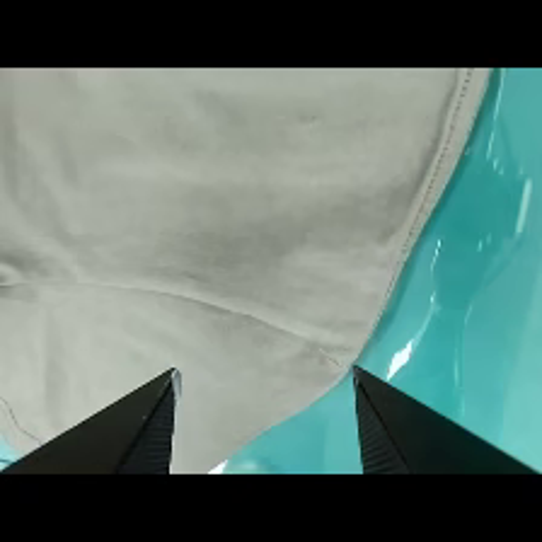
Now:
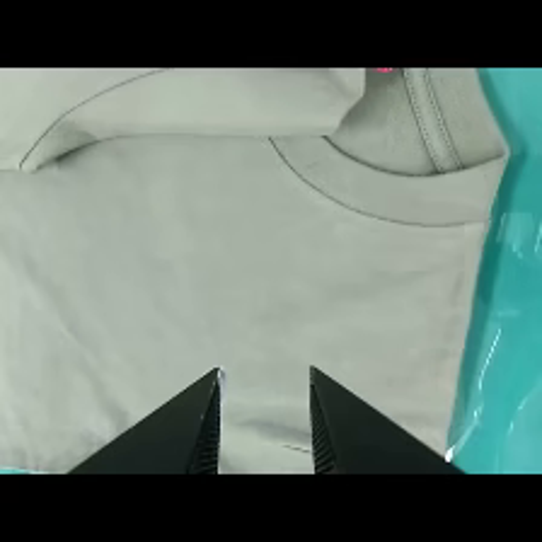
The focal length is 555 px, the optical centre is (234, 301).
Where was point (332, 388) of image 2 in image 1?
on the gripper
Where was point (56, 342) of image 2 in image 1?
out of view
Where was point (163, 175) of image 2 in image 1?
out of view
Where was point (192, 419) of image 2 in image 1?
on the gripper
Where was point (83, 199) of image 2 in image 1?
out of view
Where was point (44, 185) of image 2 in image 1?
out of view
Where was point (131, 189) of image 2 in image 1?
out of view
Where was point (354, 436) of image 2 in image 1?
on the gripper
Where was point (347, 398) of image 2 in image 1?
on the gripper
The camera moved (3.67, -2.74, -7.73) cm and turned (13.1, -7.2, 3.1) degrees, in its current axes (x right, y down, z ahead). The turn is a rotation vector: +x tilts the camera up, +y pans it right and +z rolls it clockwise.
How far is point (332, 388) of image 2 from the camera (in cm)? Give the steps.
Same point in image 1: it moves with the camera, so can't triangulate
Depth ≈ 15.3 cm
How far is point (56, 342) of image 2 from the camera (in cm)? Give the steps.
Same point in image 1: out of view, so can't triangulate
Depth ≈ 40.4 cm
